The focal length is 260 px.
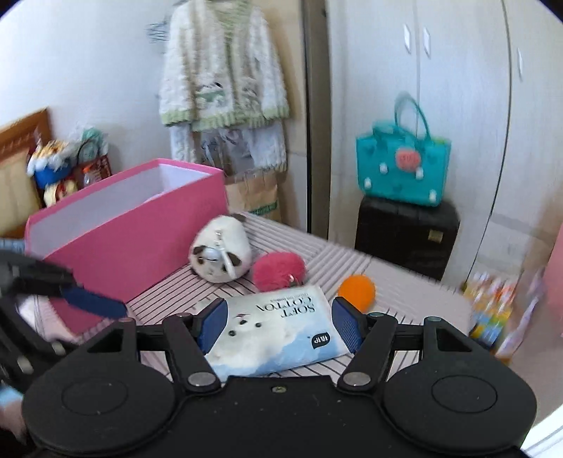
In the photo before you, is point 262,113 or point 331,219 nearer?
point 262,113

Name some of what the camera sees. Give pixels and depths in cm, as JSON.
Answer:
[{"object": "orange ball", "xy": [356, 292], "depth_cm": 24.6}, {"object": "pink box", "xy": [133, 232], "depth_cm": 26.1}, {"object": "white plush animal", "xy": [220, 253], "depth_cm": 26.7}, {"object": "cardigan", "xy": [222, 78], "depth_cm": 83.8}, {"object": "soft cotton tissue pack", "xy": [274, 334], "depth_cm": 22.0}, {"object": "pink pompom", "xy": [278, 268], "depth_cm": 27.6}]

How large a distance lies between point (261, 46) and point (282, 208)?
0.851m

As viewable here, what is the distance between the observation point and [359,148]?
29.56 inches

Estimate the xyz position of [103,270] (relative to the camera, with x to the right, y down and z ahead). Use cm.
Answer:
(-19.2, 2.9, 24.2)

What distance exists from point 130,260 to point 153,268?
0.038m

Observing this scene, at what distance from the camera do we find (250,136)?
1164 mm

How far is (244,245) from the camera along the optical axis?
295 mm

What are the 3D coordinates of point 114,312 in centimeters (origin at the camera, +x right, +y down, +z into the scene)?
(-13.2, 5.5, 17.7)

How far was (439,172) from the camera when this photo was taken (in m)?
0.646

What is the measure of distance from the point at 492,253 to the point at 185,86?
51.27 inches

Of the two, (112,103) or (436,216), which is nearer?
(436,216)

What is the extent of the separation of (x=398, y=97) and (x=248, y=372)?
0.930m

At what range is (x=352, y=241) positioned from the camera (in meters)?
1.144

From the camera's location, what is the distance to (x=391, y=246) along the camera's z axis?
0.795 meters

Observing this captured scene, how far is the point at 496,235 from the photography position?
72.4cm

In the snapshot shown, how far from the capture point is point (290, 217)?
1.436 meters
